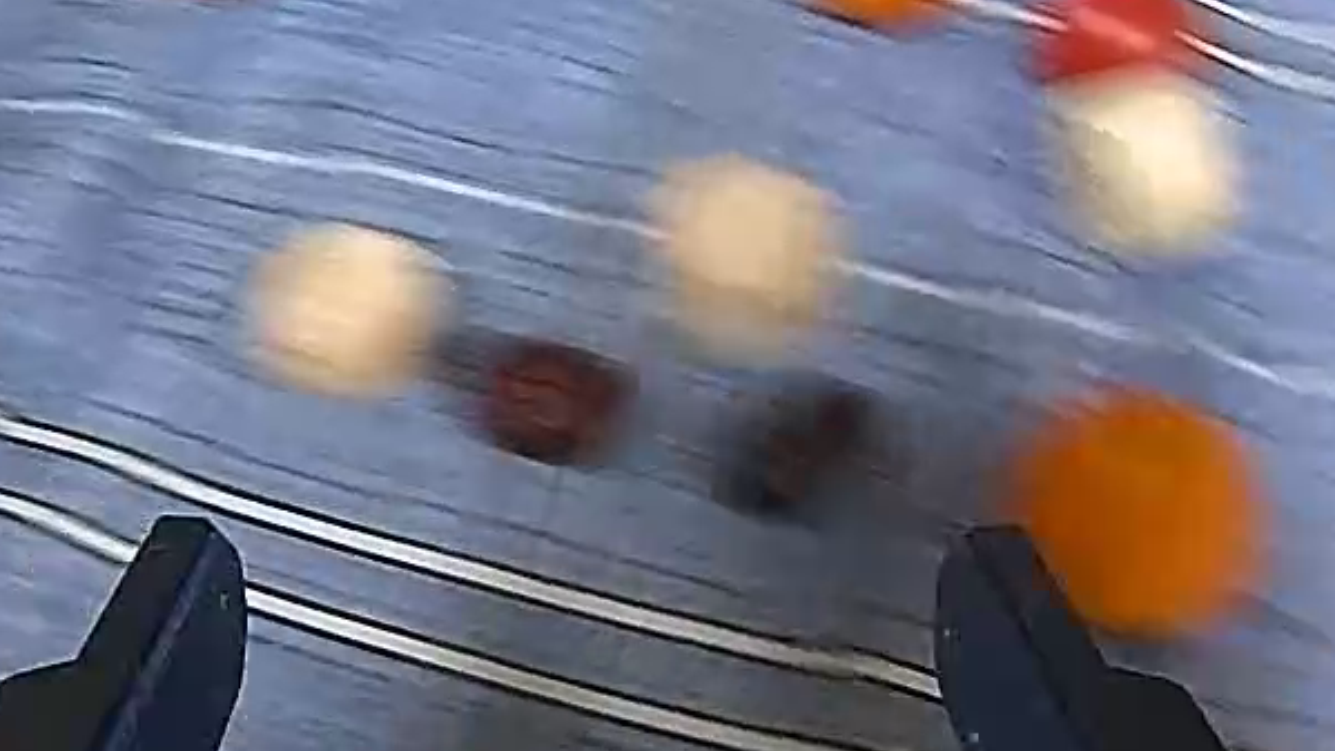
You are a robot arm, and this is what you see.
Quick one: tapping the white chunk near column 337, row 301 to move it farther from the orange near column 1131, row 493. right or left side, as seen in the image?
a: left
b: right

b

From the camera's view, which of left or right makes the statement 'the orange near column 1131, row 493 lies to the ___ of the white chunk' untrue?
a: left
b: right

a

